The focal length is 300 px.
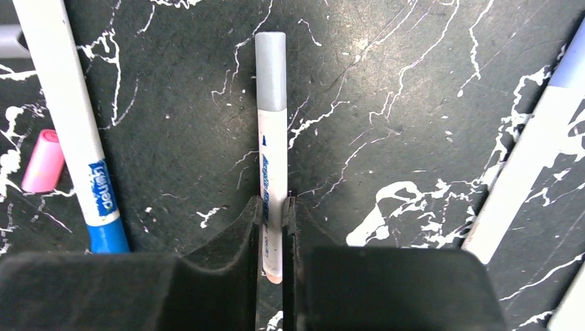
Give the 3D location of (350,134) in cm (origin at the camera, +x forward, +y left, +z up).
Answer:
(13.7, -2.7, 1.5)

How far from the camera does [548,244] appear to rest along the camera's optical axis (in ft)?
0.514

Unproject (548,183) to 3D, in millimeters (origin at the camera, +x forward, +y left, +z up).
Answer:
(143, -124, -7)

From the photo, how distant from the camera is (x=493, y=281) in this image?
0.167m

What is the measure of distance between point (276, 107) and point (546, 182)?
13.5 centimetres

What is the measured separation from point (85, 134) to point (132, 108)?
0.90 inches

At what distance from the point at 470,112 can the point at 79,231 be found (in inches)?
8.17

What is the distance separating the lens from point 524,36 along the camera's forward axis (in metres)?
0.119

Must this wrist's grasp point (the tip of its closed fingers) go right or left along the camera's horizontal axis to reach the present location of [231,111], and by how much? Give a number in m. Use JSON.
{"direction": "left", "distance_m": 0.019}

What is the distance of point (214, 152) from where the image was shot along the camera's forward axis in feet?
0.468

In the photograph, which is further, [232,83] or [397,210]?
[397,210]

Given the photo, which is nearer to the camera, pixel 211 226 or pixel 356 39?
pixel 356 39

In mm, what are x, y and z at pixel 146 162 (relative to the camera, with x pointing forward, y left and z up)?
(146, 72, 3)

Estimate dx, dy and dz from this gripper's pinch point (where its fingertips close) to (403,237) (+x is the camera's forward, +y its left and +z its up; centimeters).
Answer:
(0.8, -6.7, -1.9)

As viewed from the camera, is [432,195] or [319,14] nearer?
[319,14]

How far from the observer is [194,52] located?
4.95 inches

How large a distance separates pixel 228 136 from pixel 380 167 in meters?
0.073

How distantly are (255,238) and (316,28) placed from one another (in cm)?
8.6

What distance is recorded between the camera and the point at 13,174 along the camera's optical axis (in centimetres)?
15.1

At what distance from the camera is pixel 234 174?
5.78 inches

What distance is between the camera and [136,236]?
0.535 feet

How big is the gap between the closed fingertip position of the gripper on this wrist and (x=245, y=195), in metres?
0.016

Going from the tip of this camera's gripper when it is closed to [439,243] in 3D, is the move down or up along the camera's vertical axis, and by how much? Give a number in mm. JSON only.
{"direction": "down", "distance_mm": 23}

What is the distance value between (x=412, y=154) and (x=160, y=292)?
131mm

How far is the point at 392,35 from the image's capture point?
12.1 cm
